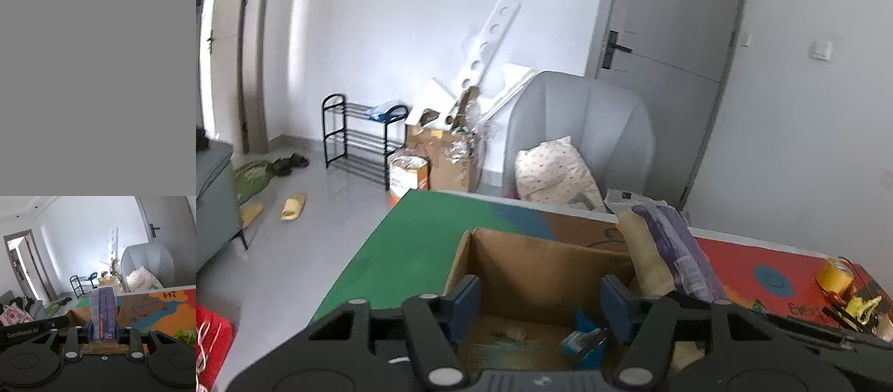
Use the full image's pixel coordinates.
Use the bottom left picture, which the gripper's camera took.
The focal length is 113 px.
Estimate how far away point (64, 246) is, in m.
2.189
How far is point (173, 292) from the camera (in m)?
0.406
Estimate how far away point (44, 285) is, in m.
2.712
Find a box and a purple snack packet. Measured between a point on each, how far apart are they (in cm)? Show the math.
Box: at (77, 316), depth ≈ 31.5 cm
Purple snack packet: at (103, 312), depth ≈ 14.0 cm
Difference in the image plane ≈ 8.8 cm
Depth difference = 31.5 − 14.0 = 17.5 cm
Distance = √(difference in the image plane² + depth difference²) = √(8.8² + 17.5²) = 19.6 cm
